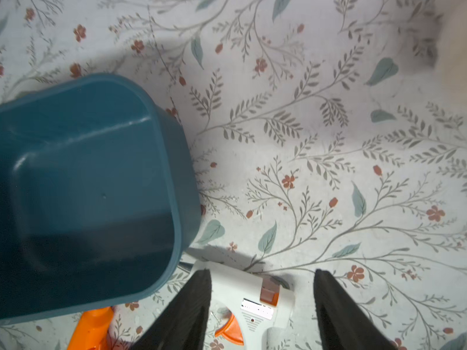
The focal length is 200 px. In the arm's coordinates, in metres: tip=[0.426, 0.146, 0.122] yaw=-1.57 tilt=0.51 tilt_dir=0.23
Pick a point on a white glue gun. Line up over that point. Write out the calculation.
White glue gun: pixel (259, 302)
Going straight down, the gripper lands at: (275, 227)
Offset right in the image: about -0.014 m
Offset up in the image: about -0.060 m
Image right, in the arm's axes = (cos(yaw), sin(yaw)) = (cos(-1.57), sin(-1.57)) = (0.001, -1.000)
Image up, in the arm's axes = (-sin(yaw), cos(yaw)) = (1.000, 0.001)
Move = offset right * image right + offset up * image up = -0.014 * (0.001, -1.000) + (-0.060) * (1.000, 0.001) = (-0.060, 0.014) m
Target = tip + move = (0.426, 0.146) + (-0.060, 0.014) = (0.366, 0.160) m
Distance to move = sqrt((-0.060)^2 + 0.014^2) = 0.062 m
Lined up already (within 0.02 m)? 0.062 >= 0.02, so no
